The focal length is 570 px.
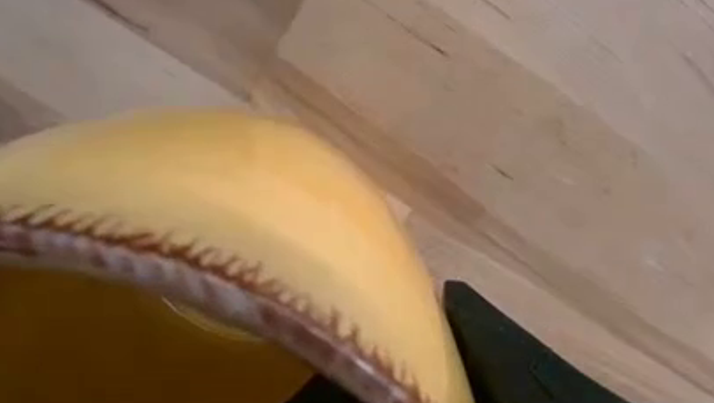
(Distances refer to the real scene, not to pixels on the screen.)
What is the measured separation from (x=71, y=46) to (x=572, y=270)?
0.456 feet

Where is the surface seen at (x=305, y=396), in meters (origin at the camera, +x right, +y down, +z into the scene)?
(-0.006, 0.022, 0.065)

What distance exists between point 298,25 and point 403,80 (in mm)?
28

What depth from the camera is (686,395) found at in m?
0.159

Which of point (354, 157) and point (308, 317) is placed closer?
point (308, 317)

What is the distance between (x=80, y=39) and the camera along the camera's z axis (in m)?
0.140

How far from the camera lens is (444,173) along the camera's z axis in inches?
5.70

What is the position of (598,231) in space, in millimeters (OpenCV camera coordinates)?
(63, 8, 147)

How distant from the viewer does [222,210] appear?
6.4 cm

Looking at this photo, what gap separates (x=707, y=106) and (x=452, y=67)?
63 millimetres

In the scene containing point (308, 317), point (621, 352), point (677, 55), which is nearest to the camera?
point (308, 317)

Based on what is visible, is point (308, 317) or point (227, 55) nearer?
point (308, 317)

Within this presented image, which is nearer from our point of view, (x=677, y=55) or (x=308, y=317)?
(x=308, y=317)

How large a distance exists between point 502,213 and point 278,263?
0.321 feet

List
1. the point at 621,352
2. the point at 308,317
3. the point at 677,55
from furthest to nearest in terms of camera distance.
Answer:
1. the point at 621,352
2. the point at 677,55
3. the point at 308,317

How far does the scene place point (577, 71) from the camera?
0.137m

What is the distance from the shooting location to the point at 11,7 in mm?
138

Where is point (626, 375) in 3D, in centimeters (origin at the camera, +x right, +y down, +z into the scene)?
(7.6, 4.9, 15.8)

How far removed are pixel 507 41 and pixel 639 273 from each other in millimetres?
71

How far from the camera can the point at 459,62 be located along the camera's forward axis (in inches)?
5.40

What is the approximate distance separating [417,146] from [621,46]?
54 mm

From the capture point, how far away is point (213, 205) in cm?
6.5

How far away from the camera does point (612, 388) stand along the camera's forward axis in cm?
15.9
